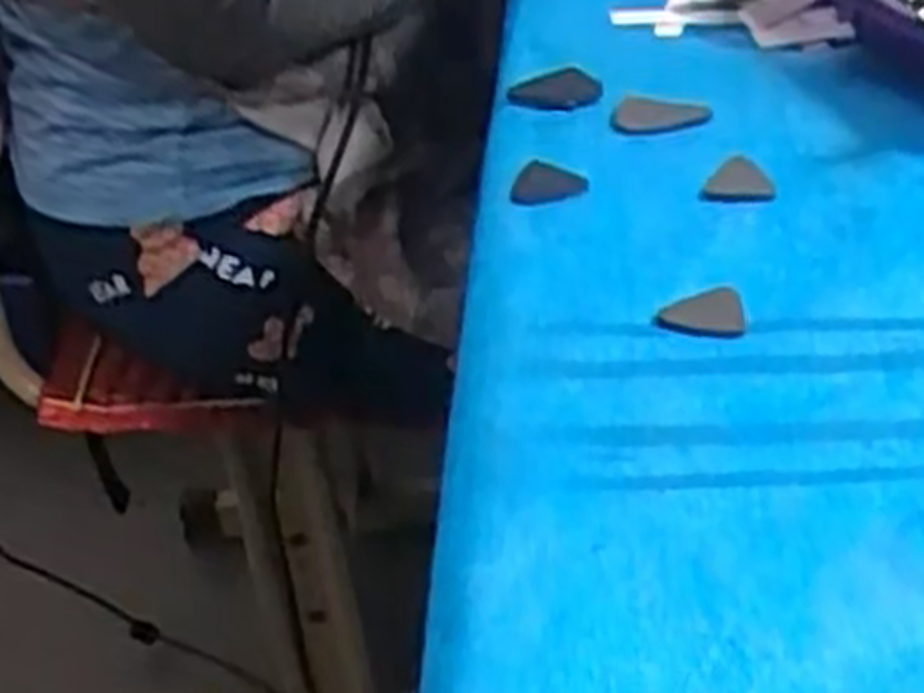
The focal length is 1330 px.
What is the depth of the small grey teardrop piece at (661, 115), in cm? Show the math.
Endpoints: (611, 115), (712, 115)
True size ≈ 3.9 cm
Apparent size = 712 - 611 = 101 px
Distance from the camera = focal length × true size / apparent size = 1330 × 3.9 / 101 = 51.4 cm
